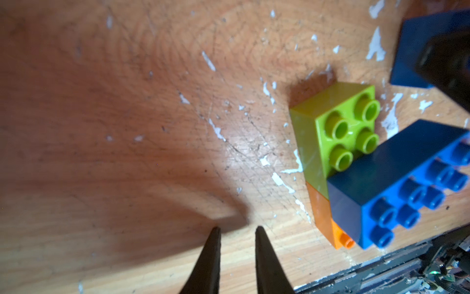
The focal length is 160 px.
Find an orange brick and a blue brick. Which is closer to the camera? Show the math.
Orange brick: pixel (340, 240), depth ~ 10.7 cm
Blue brick: pixel (397, 180), depth ~ 7.2 cm
Depths: 7.2 < 10.7
Answer: blue brick
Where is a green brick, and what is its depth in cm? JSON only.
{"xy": [333, 119], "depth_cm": 7.1}
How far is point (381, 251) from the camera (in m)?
0.196
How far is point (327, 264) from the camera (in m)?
0.160
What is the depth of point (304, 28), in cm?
7.3
